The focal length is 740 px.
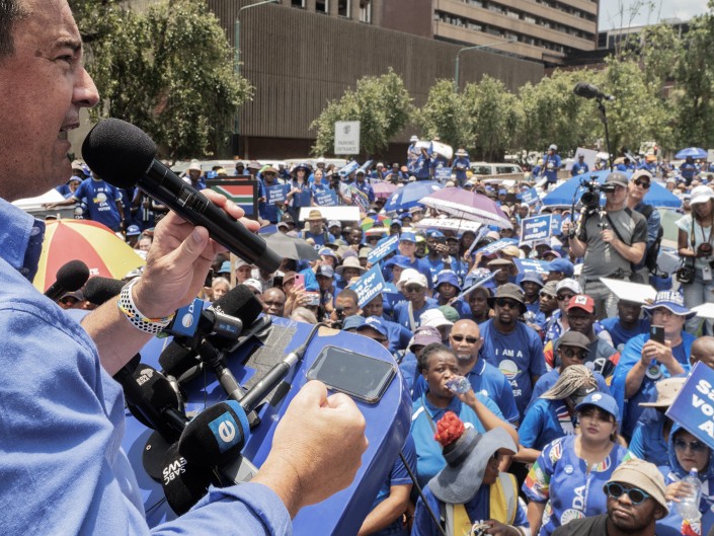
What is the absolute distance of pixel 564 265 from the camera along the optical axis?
9.19 meters

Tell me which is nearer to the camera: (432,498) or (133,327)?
(133,327)

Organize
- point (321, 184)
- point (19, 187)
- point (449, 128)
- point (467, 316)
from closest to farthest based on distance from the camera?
point (19, 187)
point (467, 316)
point (321, 184)
point (449, 128)

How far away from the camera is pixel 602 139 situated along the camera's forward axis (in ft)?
136

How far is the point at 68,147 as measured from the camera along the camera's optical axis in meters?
1.28

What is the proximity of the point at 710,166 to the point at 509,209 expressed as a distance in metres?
23.7

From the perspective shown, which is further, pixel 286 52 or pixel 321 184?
pixel 286 52

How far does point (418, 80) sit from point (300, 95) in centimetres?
1154

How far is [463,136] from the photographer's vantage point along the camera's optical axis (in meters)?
43.0

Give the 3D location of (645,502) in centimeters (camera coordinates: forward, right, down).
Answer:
(377, 147, 119)

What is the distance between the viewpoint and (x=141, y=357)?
2345 mm

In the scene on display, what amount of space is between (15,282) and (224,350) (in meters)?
1.32

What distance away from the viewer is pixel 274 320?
2372 mm

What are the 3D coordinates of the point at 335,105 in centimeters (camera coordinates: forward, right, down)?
(3984, -114, -870)

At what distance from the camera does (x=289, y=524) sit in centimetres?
113

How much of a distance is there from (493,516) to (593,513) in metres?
0.59

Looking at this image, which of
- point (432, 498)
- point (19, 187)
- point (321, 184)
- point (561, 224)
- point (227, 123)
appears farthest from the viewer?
point (227, 123)

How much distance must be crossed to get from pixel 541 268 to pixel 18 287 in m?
8.37

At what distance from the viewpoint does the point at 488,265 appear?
9.29 m

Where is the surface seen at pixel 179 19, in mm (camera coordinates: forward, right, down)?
(20764, -4965, -6951)

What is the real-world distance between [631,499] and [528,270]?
5.20 meters

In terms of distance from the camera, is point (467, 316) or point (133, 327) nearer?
point (133, 327)

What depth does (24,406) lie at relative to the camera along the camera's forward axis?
846mm
